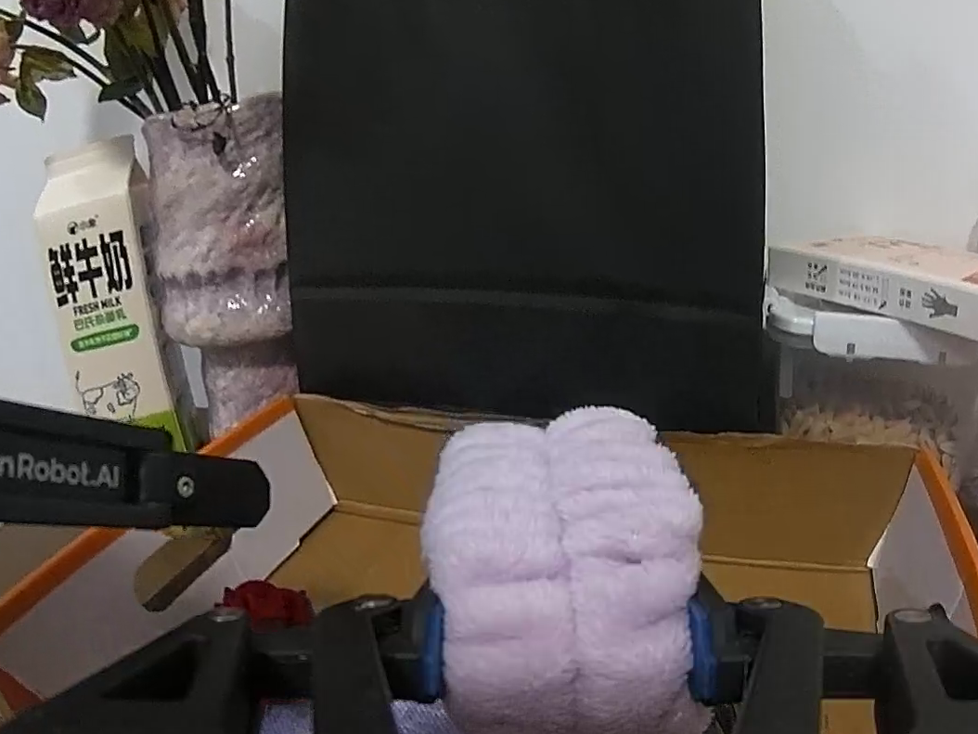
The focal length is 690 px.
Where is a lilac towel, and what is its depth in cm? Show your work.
Position in the image: (559, 536)
Endpoints: (435, 589), (697, 580)
Apparent size = √((697 − 435)² + (589 − 580)²) = 262 px
True size ≈ 4.4 cm
Distance = focal length × true size ÷ apparent size = 690 × 4.4 ÷ 262 = 11.6 cm
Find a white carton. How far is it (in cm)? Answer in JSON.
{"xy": [90, 210], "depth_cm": 34.1}
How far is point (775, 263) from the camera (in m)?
0.317
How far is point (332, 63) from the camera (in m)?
0.308
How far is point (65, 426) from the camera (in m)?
0.088
